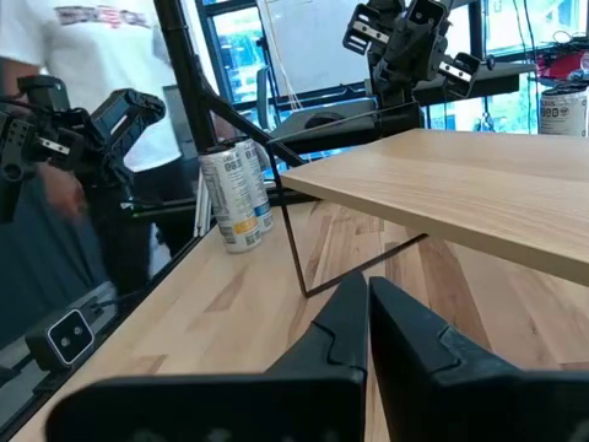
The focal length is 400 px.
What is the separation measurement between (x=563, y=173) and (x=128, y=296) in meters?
0.535

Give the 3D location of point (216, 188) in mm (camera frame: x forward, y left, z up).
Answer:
(588, 110, 47)

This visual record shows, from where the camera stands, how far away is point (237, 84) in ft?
12.364

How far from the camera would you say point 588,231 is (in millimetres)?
173

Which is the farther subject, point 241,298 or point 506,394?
point 241,298

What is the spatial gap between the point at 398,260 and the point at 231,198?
258 millimetres

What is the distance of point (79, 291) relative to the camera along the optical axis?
105.66 inches

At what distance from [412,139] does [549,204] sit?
231 mm

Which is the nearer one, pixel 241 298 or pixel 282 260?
pixel 241 298

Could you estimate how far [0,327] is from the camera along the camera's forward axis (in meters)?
2.265

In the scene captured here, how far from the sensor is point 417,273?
0.453 meters

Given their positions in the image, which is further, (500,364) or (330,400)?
(500,364)

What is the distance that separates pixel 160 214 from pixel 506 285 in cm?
70.2

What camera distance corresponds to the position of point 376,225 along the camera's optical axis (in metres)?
0.598

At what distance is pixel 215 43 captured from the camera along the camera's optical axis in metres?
3.636

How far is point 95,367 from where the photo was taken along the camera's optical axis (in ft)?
1.405

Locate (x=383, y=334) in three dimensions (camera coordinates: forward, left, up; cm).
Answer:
(8.1, -1.9, -2.4)

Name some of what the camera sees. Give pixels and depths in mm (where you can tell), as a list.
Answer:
- shelf (527,210): 209 mm
- white shirt (98,49)
